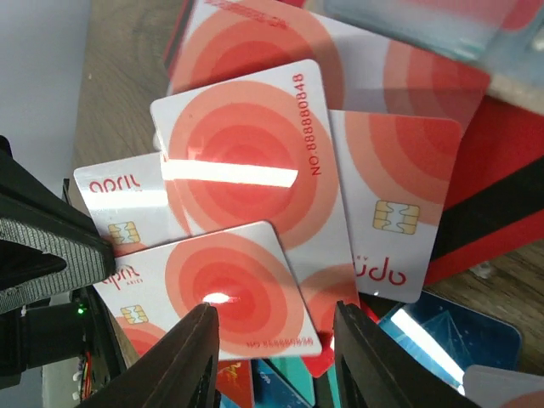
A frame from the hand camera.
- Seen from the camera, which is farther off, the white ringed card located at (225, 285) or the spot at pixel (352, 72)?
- the white ringed card located at (225, 285)
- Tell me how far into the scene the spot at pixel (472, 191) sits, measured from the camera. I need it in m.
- 0.089 metres
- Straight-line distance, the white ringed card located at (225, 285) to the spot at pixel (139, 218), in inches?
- 1.5 inches
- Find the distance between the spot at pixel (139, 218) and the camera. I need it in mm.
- 119 millimetres
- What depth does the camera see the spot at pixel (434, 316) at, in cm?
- 9.6 centimetres
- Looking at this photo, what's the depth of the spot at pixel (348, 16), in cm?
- 10.4 centimetres
